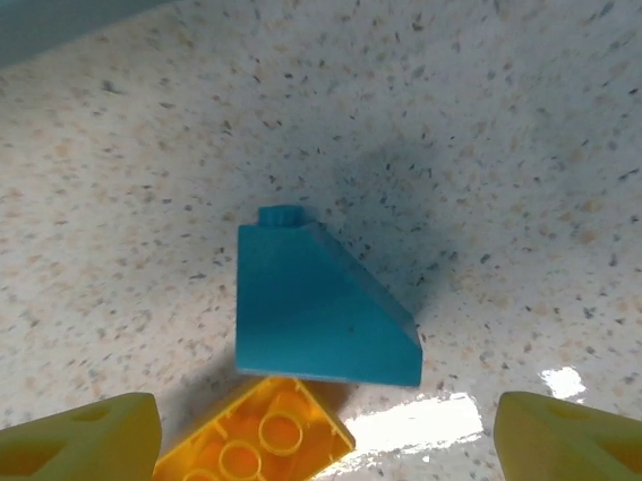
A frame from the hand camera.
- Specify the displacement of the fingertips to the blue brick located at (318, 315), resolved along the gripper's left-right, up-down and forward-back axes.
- Left by 0.2 centimetres, up by 0.9 centimetres and forward by 2.4 centimetres.
